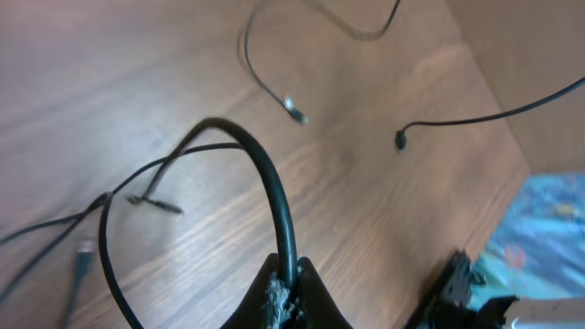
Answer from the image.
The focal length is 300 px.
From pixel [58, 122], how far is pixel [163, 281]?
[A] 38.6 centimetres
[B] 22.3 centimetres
B
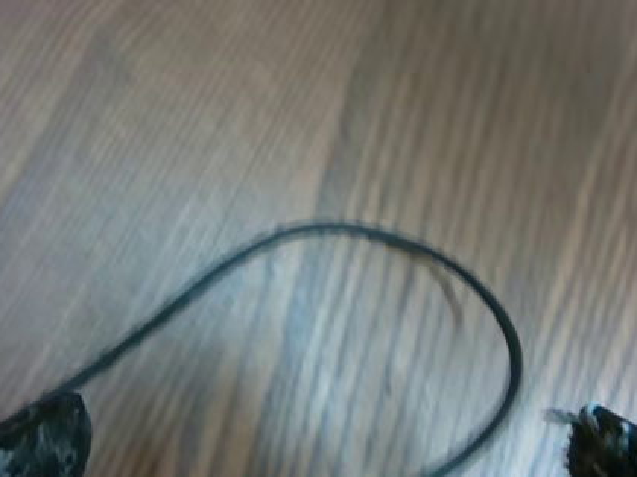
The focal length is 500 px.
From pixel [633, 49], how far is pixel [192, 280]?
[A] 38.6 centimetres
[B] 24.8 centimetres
B
